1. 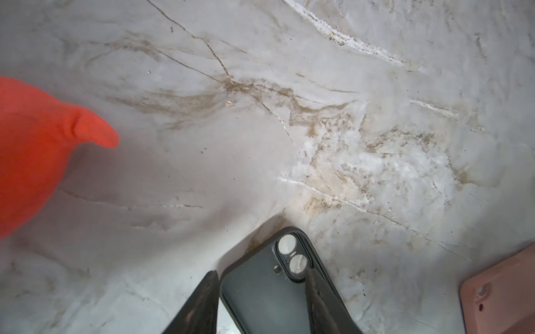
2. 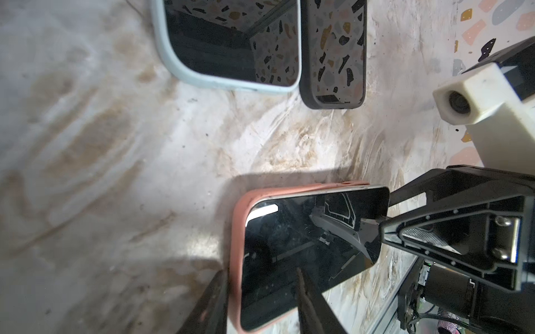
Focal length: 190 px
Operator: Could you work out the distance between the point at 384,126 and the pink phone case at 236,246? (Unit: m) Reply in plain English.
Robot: Measured in 3D, the distance from the point at 384,126 to the pink phone case at 236,246 is 0.209 m.
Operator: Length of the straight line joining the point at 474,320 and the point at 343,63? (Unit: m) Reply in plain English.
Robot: The vector from the point at 474,320 to the point at 343,63 has a length of 0.406 m.
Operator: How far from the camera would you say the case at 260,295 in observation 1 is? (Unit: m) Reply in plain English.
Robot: Seen from the camera, the case at 260,295 in observation 1 lies at a depth of 0.144 m.
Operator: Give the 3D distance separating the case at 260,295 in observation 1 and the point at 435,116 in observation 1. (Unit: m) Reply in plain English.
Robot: In the real scene, the case at 260,295 in observation 1 and the point at 435,116 in observation 1 are separated by 0.240 m, point to point.
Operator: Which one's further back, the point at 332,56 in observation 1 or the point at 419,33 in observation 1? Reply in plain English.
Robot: Of the point at 332,56 in observation 1 and the point at 419,33 in observation 1, the one sitting further away is the point at 419,33 in observation 1.
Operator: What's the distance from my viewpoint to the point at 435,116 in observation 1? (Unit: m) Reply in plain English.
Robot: The distance from the camera to the point at 435,116 in observation 1 is 0.199 m.
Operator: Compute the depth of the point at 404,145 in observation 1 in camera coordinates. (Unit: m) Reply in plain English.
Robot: Seen from the camera, the point at 404,145 in observation 1 lies at a depth of 0.187 m.
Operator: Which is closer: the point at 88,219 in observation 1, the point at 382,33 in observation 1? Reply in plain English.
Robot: Out of the point at 88,219 in observation 1 and the point at 382,33 in observation 1, closest to the camera is the point at 88,219 in observation 1.
